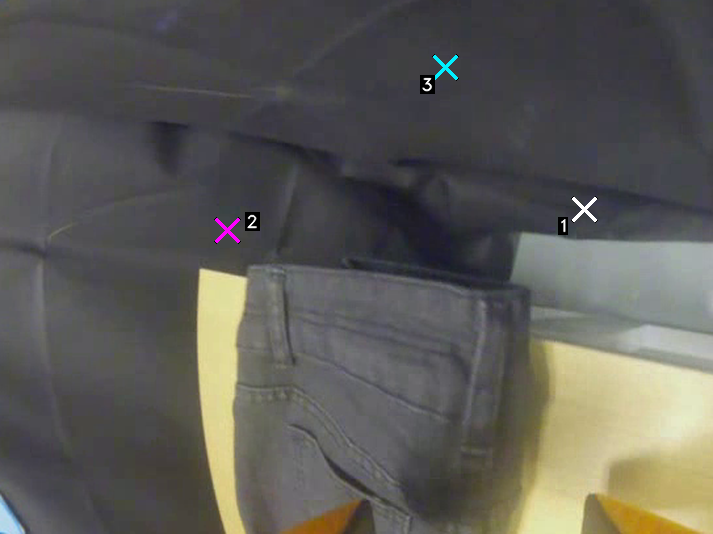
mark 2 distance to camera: 23 inches
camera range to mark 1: 28 inches
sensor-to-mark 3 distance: 13 inches
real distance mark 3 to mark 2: 15 inches
